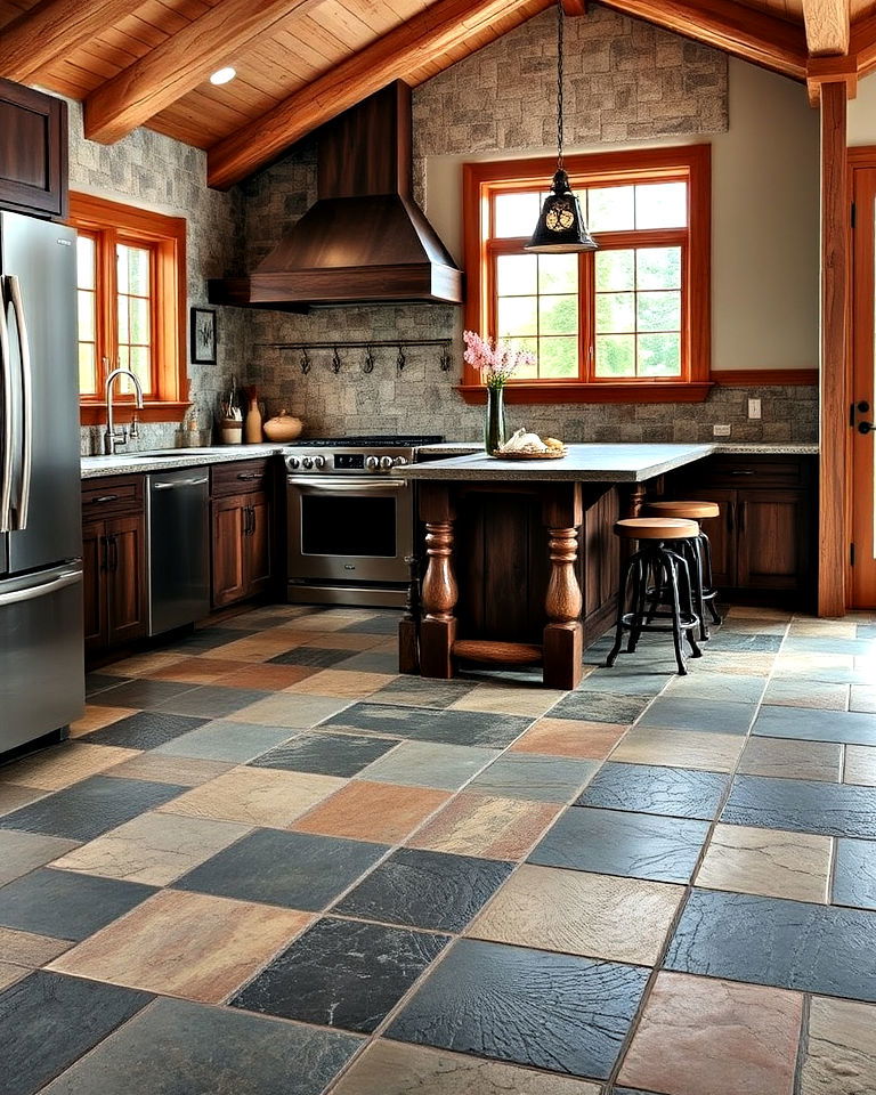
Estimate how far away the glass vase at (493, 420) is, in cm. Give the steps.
Opposite edges: (493, 385), (492, 455)
Physical size ≈ 32.3 cm
Size in pixels = √((493 − 492)² + (455 − 385)²) = 70 px
Focal length ≈ 1220 px
Distance = focal length × physical size ÷ size in pixels = 1220 × 32.3 ÷ 70 = 562.9 cm
